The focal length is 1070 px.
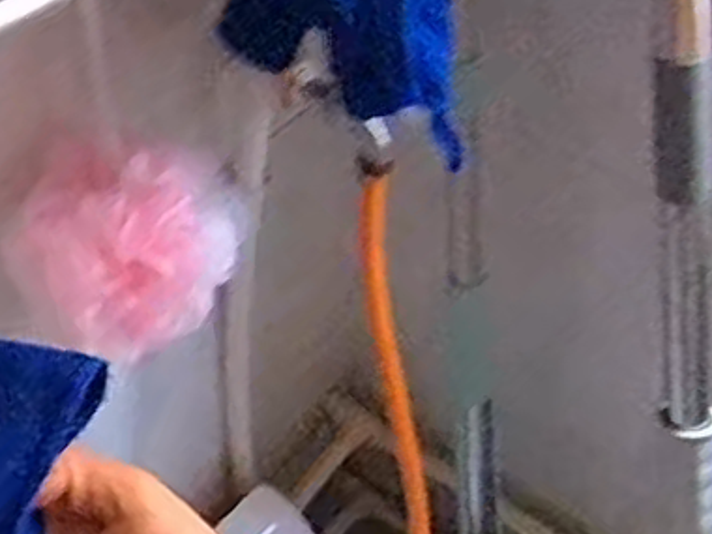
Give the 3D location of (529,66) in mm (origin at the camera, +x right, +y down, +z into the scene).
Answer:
(113, -137, 741)

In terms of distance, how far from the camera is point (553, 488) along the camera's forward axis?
1008 millimetres

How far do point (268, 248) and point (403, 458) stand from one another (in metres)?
0.24

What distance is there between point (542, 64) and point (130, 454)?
450mm

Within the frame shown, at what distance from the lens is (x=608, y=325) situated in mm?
865

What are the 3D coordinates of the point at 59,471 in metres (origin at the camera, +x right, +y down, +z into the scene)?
(-0.097, 0.066, 0.343)

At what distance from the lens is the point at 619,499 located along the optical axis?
1.00m

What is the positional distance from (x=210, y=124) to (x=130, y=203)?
0.19 meters

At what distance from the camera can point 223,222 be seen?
23.25 inches

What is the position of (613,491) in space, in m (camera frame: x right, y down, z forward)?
(0.211, 0.187, 0.995)

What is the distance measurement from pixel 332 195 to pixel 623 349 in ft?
0.87

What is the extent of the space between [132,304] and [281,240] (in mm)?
424

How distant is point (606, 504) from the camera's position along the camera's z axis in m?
1.00

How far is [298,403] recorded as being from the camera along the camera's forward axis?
1.03 meters

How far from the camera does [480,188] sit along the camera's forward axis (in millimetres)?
824

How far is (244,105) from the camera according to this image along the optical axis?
0.76 meters

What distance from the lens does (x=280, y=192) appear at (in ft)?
3.21

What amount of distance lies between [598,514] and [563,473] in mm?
52
